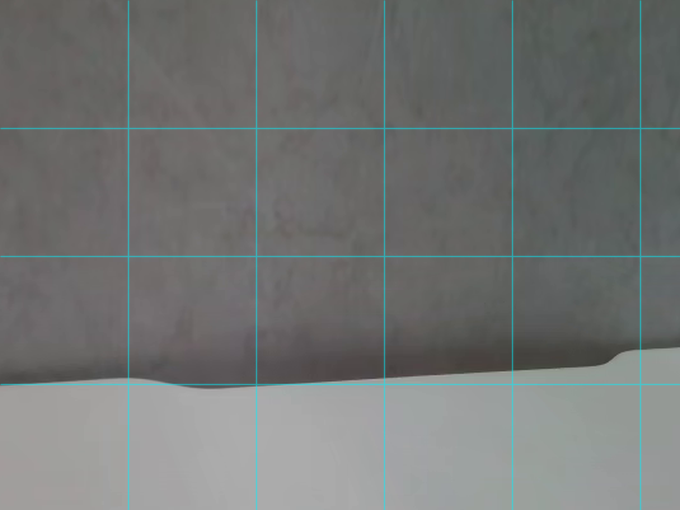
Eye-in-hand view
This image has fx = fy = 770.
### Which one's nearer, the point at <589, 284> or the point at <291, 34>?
The point at <291, 34> is the nearer one.

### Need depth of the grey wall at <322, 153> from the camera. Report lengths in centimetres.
Roughly 52.8 cm.

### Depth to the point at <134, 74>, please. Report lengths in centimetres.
The depth is 47.0 cm.

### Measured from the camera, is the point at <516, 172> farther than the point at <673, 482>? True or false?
True

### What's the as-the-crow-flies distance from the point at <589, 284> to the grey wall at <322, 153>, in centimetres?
Roughly 26.1 cm in a straight line.

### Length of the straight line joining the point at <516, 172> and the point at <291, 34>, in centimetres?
20.2 cm

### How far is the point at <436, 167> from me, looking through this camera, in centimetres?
56.1 cm from the camera.

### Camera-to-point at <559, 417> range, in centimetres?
It's roughly 52.5 cm from the lens.

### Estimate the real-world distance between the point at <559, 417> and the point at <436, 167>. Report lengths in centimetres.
approx 19.1 cm

